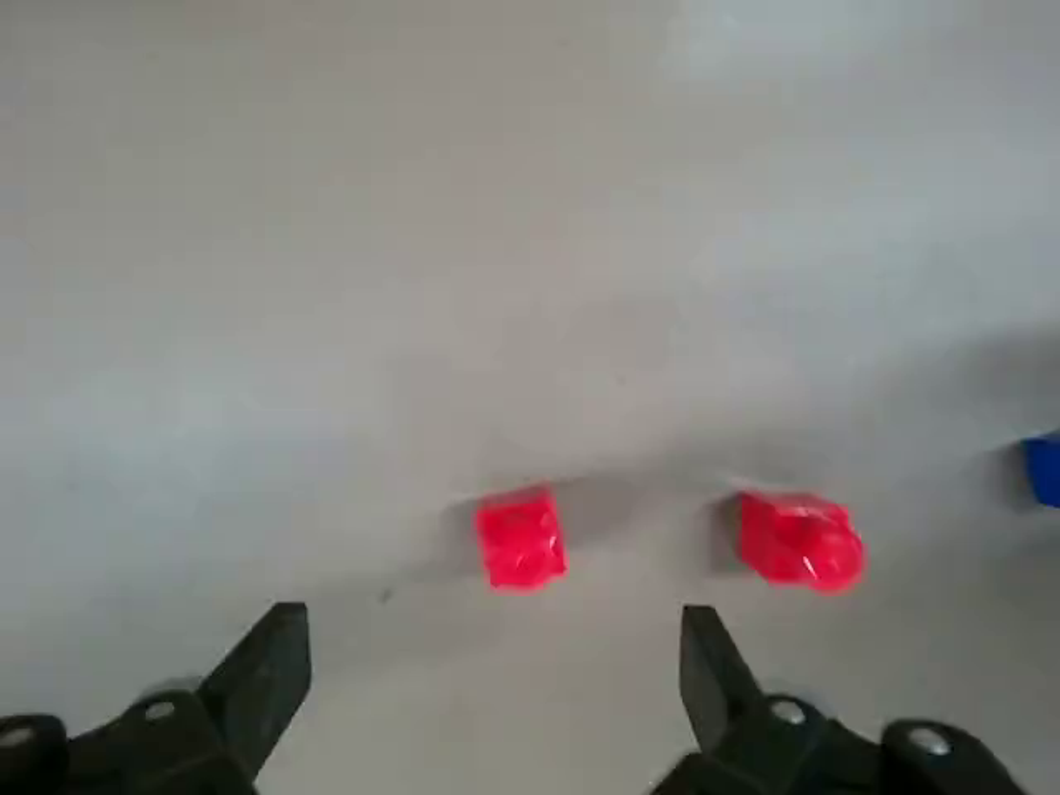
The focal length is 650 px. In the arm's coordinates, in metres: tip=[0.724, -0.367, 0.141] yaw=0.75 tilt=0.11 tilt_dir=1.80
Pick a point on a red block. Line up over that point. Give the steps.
Red block: pixel (520, 534)
Spot straight below the gripper: (502, 518)
Error right in the image ~ 0.008 m
Error up in the image ~ -0.005 m
Image right, in the arm's axes = (cos(yaw), sin(yaw)) = (cos(0.75), sin(0.75)) = (0.732, 0.682)
Image up, in the arm's axes = (-sin(yaw), cos(yaw)) = (-0.682, 0.732)
Move = error right * image right + error up * image up = 0.008 * (0.732, 0.682) + (-0.005) * (-0.682, 0.732) = (0.009, 0.002) m
Goal = tip + move = (0.724, -0.367) + (0.009, 0.002) = (0.733, -0.365) m
Length of the move = sqrt(0.009**2 + 0.002**2) = 0.009 m
Lined up already (within 0.02 m)? 0.009 < 0.02, so yes
